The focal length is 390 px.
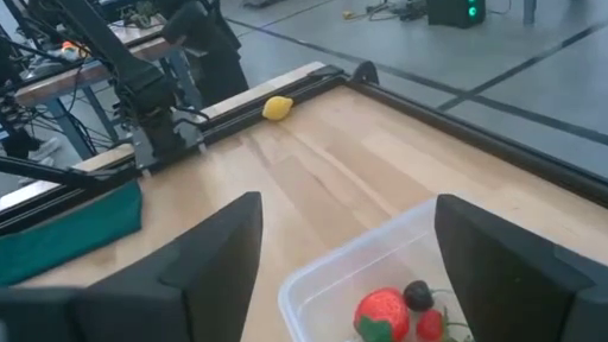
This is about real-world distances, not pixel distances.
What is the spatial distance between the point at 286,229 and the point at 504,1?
12.131 feet

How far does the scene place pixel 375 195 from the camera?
1.600ft

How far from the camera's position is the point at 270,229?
49.2 cm

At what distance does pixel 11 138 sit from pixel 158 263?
2.174m

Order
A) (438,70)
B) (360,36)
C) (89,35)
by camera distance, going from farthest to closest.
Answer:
(360,36) > (438,70) > (89,35)

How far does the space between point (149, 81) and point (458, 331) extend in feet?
1.906

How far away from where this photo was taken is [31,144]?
1857 mm

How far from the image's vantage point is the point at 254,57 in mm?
4170

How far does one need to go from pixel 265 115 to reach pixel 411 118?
0.279 meters

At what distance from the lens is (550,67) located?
92.44 inches

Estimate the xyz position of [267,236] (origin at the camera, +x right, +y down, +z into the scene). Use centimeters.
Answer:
(-4.5, 8.2, 48.3)

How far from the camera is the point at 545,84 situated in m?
2.202

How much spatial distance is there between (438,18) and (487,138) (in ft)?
11.077

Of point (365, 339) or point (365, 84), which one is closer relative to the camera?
point (365, 339)

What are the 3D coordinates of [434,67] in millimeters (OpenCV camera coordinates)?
(975, -778, 2815)

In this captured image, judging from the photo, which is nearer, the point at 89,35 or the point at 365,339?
the point at 365,339

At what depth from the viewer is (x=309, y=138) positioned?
65.6 cm

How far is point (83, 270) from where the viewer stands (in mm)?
529

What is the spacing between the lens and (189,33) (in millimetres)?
474

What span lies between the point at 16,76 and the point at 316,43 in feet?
9.248

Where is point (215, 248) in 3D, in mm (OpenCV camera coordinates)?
(-17, 15, 76)

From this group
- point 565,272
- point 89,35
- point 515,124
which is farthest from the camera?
point 515,124

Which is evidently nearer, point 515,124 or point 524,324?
point 524,324
